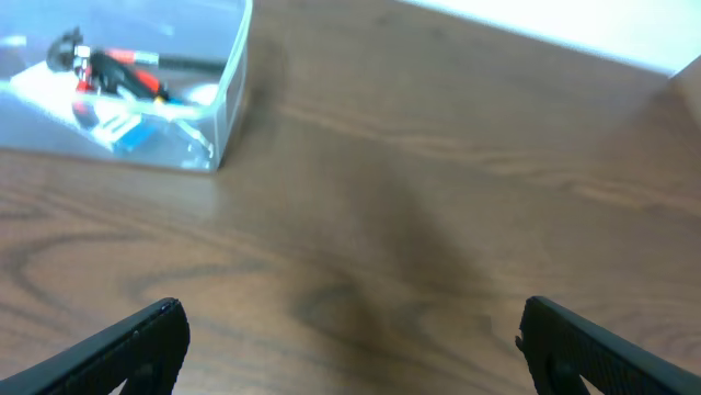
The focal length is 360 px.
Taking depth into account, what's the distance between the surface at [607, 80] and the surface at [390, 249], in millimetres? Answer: 519 mm
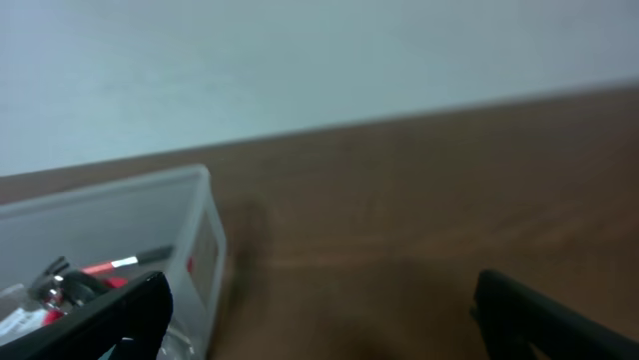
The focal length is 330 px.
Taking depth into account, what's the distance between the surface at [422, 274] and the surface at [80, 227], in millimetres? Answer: 369 mm
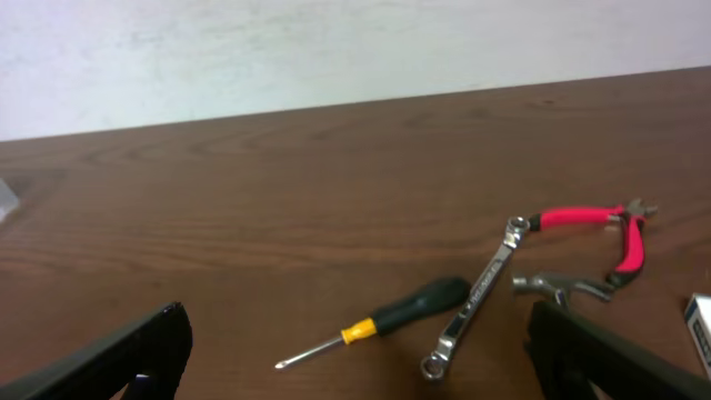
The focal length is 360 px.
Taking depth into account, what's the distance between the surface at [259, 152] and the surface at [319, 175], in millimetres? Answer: 119 mm
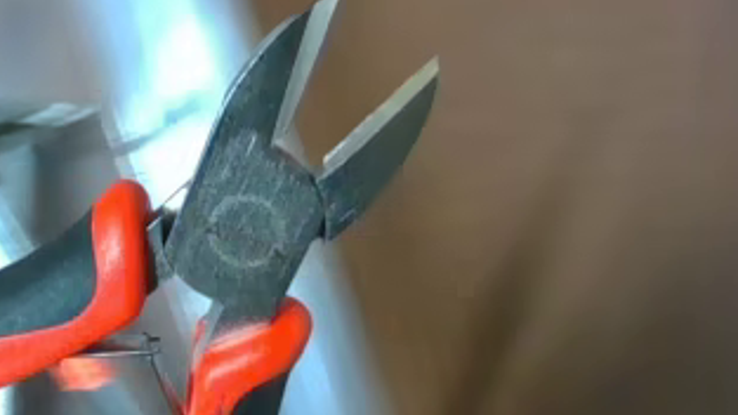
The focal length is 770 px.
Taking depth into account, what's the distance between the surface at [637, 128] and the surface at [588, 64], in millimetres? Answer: 26 mm
